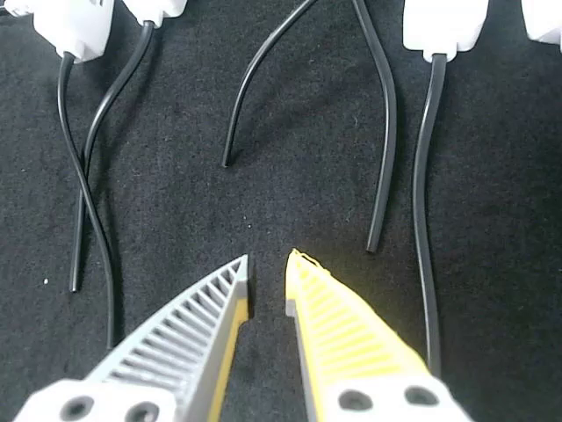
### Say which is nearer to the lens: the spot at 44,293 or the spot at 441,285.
The spot at 441,285.

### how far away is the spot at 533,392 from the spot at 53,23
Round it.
Approximately 9 inches.

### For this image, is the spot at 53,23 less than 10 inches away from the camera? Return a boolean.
True

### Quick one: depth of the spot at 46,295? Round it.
Approximately 7 inches.

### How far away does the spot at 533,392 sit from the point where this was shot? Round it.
Approximately 5 inches.

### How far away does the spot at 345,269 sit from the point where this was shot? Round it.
Approximately 6 inches.

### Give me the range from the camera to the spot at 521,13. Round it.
Approximately 7 inches.

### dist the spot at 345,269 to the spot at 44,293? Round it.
Approximately 5 inches.

